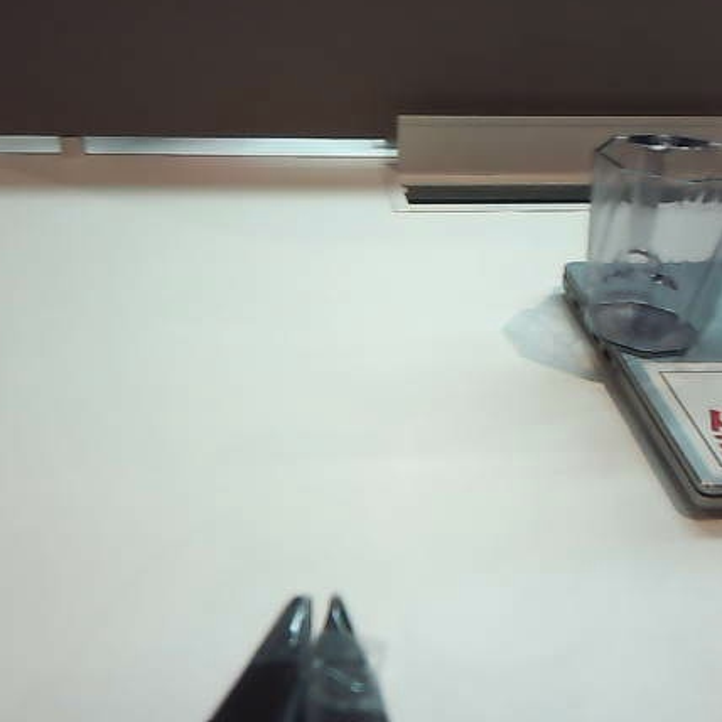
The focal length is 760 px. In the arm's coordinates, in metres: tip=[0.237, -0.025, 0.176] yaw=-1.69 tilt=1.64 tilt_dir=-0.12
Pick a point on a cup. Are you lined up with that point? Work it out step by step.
Cup: at (668, 242)
Going straight down, the gripper lands: below the image
Gap right in the image ≈ 0.154 m
Gap up in the image ≈ 0.314 m
Image right, in the arm's axes = (cos(yaw), sin(yaw)) = (cos(-1.69), sin(-1.69)) = (-0.119, -0.993)
Image up, in the arm's axes = (-sin(yaw), cos(yaw)) = (0.993, -0.119)
Move = gap right · image right + gap up · image up = 0.154 · (-0.119, -0.993) + 0.314 · (0.993, -0.119) = (0.293, -0.190) m
New position = tip + move = (0.237, -0.025) + (0.293, -0.190) = (0.530, -0.215) m
Distance to move = √(0.293² + (-0.190)²) = 0.349 m
Lined up (within 0.02 m)? 0.349 ≥ 0.02, so no
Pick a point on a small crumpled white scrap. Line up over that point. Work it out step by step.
Small crumpled white scrap: at (544, 334)
Going straight down, the gripper lands: below the image
Gap right in the image ≈ 0.105 m
Gap up in the image ≈ 0.362 m
Image right, in the arm's axes = (cos(yaw), sin(yaw)) = (cos(-1.69), sin(-1.69)) = (-0.119, -0.993)
Image up, in the arm's axes = (-sin(yaw), cos(yaw)) = (0.993, -0.119)
Move = gap right · image right + gap up · image up = 0.105 · (-0.119, -0.993) + 0.362 · (0.993, -0.119) = (0.347, -0.147) m
New position = tip + move = (0.237, -0.025) + (0.347, -0.147) = (0.584, -0.172) m
Distance to move = √(0.347² + (-0.147)²) = 0.377 m
Lined up to begin with (within 0.02 m)? 0.377 ≥ 0.02, so no
